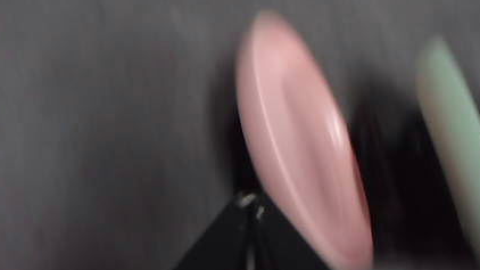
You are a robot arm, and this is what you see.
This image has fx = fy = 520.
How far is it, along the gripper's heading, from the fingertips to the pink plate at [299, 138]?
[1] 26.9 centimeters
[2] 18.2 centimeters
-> 1
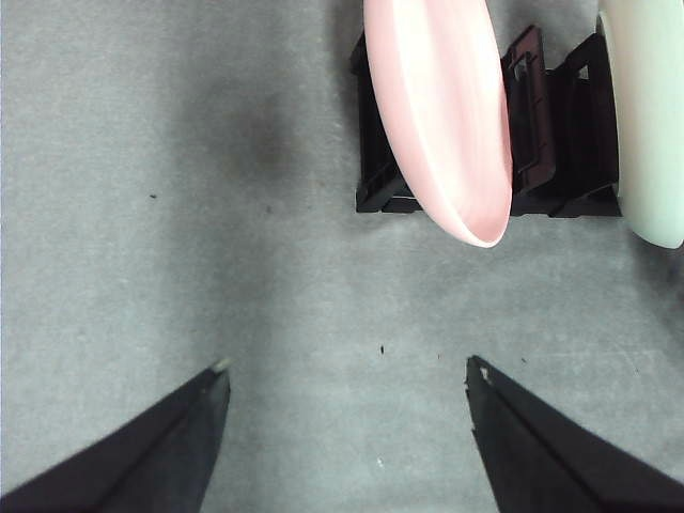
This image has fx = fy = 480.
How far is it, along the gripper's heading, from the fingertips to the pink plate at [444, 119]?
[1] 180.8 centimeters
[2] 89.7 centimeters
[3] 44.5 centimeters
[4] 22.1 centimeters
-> 4
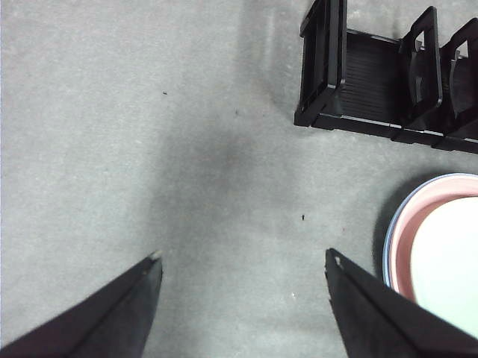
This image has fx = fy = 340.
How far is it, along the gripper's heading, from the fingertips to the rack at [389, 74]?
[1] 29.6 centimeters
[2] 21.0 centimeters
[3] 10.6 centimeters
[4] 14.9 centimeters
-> 1
